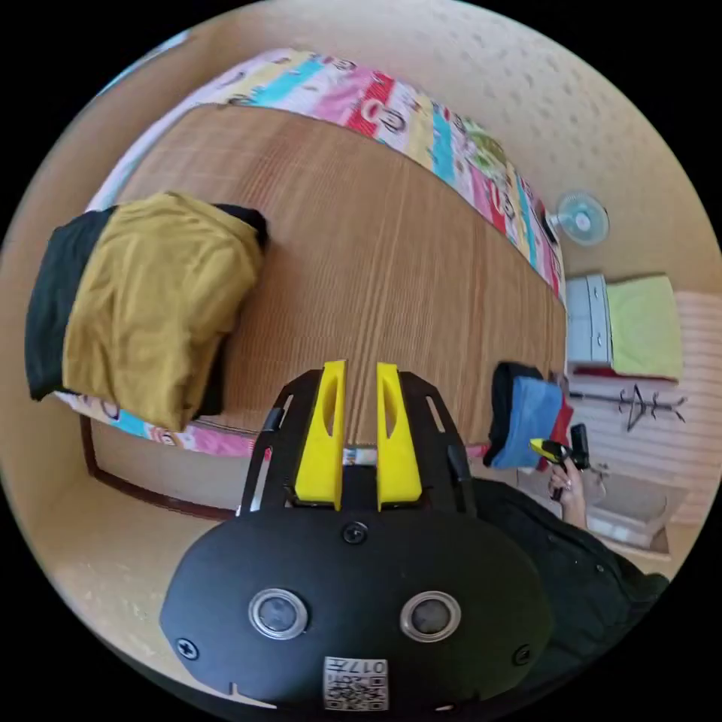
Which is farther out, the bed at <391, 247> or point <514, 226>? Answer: point <514, 226>
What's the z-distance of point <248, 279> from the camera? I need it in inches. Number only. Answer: 10.0
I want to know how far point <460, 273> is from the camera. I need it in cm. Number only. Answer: 53.5
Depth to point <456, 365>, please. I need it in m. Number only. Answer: 0.535
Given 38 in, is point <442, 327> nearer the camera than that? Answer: yep
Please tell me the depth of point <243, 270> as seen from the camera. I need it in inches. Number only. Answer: 9.5
